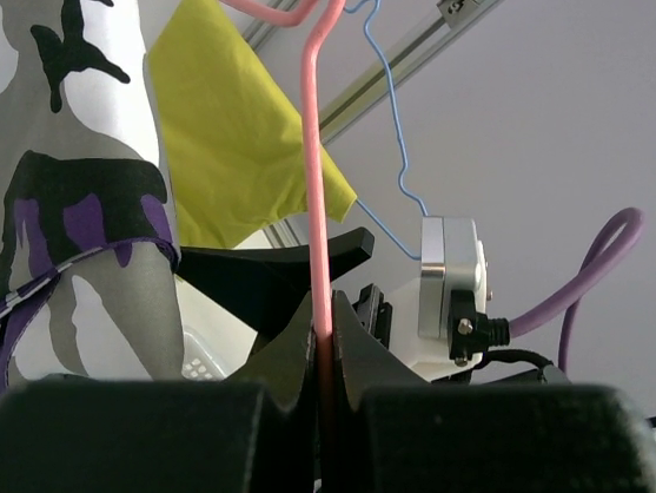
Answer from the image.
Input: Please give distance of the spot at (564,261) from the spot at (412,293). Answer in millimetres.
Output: About 546 mm
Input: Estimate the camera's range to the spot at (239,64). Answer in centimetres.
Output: About 48.7 cm
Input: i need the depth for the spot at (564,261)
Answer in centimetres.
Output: About 67.0 cm
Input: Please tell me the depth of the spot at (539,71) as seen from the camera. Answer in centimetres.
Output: About 62.4 cm
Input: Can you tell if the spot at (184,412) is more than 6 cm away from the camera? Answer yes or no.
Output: No
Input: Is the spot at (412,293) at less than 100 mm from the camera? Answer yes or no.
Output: No
